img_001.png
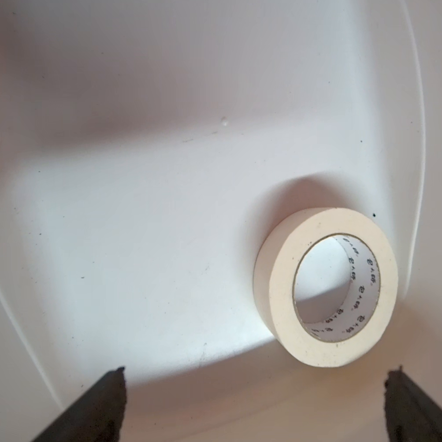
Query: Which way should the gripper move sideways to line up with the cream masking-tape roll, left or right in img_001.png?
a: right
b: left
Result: a
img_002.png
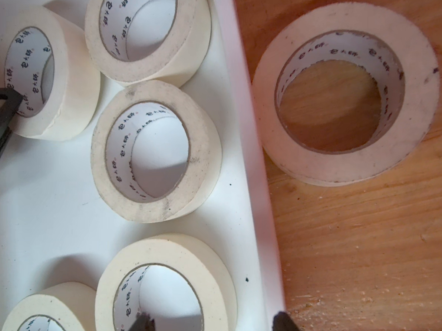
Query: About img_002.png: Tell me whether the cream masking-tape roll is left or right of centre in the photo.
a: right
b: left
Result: a
